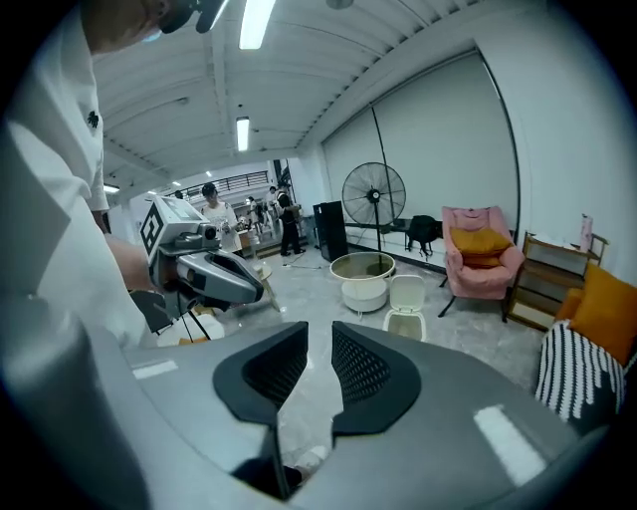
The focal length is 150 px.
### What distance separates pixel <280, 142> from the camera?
approx. 3.47 m

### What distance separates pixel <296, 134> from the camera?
approx. 3.22 m

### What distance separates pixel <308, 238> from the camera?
approx. 4.19 m

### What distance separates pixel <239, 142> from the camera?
approx. 2.33 m

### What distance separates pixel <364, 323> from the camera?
approx. 1.24 m

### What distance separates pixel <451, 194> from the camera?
approx. 1.43 m

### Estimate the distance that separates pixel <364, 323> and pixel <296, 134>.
approx. 4.18 m

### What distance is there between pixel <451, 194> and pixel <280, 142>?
approx. 4.01 m

